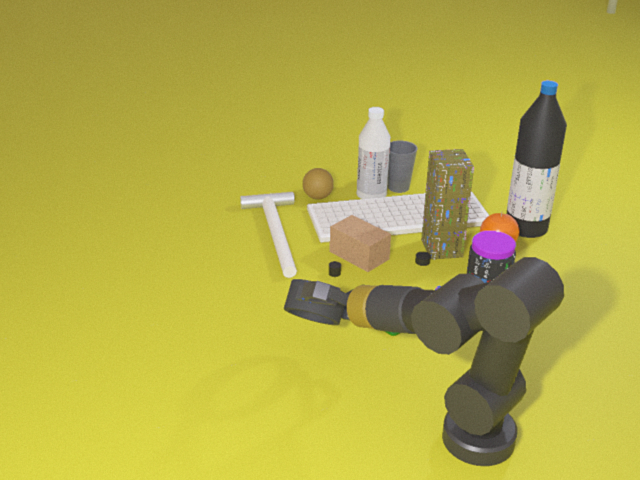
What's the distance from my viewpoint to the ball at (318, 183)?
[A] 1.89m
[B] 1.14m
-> A
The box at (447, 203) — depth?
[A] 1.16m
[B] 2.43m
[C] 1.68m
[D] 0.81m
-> C
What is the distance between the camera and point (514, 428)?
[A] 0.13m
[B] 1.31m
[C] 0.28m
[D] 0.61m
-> B
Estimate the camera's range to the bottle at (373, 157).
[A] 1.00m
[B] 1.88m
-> B
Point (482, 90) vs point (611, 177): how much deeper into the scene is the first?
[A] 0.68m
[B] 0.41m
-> B
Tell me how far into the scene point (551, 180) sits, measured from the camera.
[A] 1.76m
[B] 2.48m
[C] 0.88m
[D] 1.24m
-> A
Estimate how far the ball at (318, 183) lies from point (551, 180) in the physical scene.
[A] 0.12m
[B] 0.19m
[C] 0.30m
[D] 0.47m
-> D
